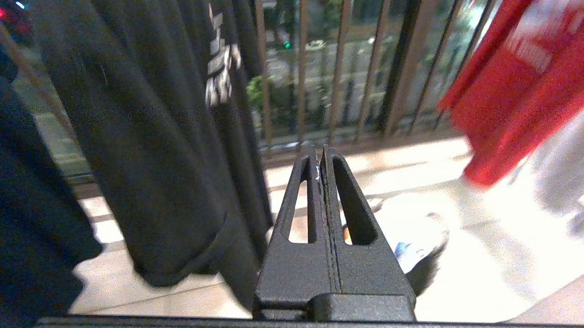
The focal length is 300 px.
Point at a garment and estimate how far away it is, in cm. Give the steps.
Pixel: (513, 98)
Endpoints: (472, 56), (571, 118)
Apparent size = sqrt((571 - 472)**2 + (118 - 56)**2) = 117 px
Real size ~ 24.8 cm
Distance from the camera = focal length * real size / apparent size = 300 * 24.8 / 117 = 63.6 cm
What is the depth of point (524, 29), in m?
0.56
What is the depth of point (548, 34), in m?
0.53
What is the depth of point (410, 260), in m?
0.90
